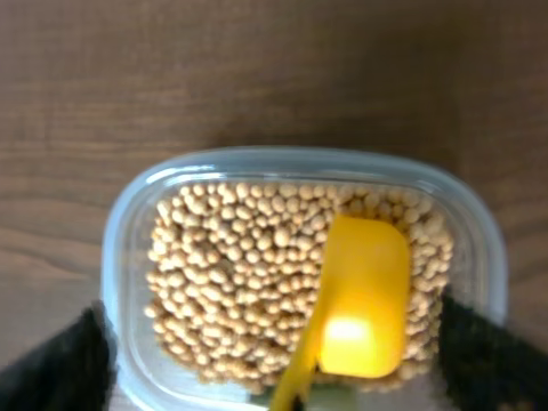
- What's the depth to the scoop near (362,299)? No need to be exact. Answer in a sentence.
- The scoop near (362,299) is at a depth of 0.14 m.
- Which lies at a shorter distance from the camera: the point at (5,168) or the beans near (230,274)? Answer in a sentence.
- Comparing the point at (5,168) with the beans near (230,274), the nearer to the camera is the beans near (230,274).
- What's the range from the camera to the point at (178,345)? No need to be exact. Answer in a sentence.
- From the lens, the point at (178,345) is about 0.17 m away.
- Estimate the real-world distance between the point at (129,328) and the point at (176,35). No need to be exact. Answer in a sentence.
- The Euclidean distance from the point at (129,328) to the point at (176,35) measures 0.17 m.
